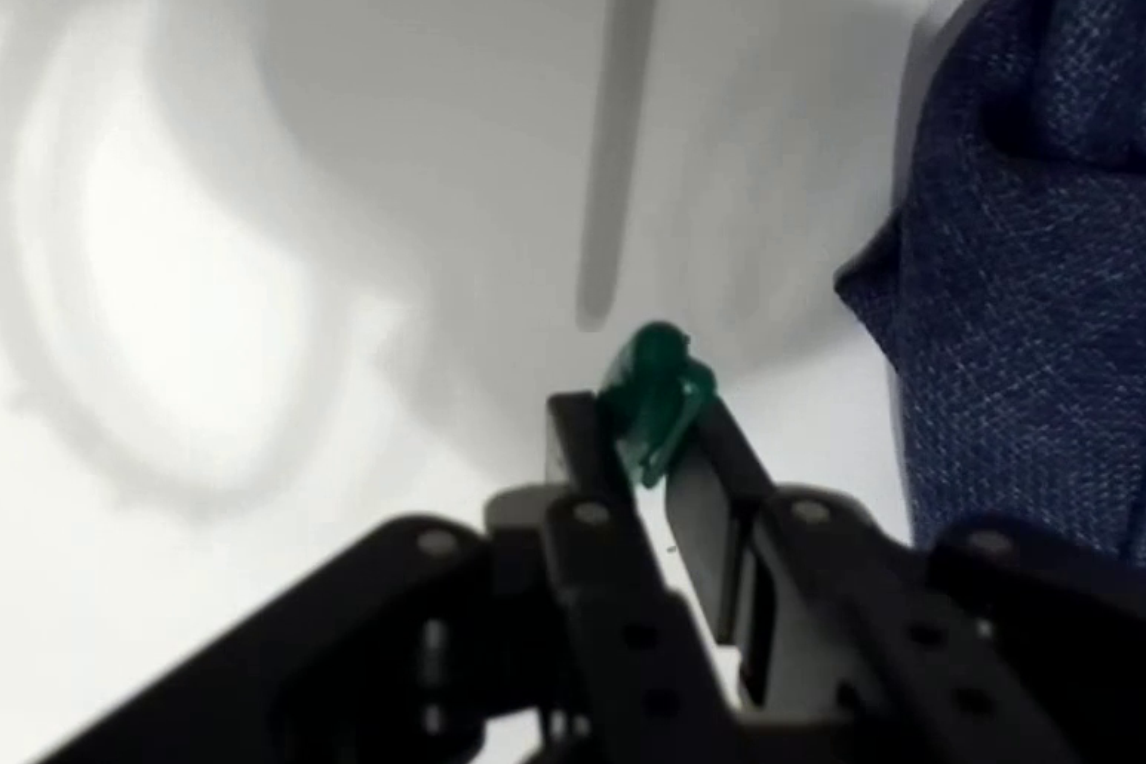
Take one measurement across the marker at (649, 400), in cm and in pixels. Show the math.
Physical span ≈ 1.5 cm
Endpoints: (607, 373), (693, 429)
Span in pixels = √((693 − 607)² + (429 − 373)²) = 103 px
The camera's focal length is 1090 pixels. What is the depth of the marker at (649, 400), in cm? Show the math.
Distance = focal length × physical span ÷ span in pixels = 1090 × 1.5 ÷ 103 = 15.9 cm
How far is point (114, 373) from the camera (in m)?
0.307
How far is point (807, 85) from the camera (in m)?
0.300
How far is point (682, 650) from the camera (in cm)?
9.6
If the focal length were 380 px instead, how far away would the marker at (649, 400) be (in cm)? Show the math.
Distance = focal length × physical span ÷ span in pixels = 380 × 1.5 ÷ 103 = 5.5 cm
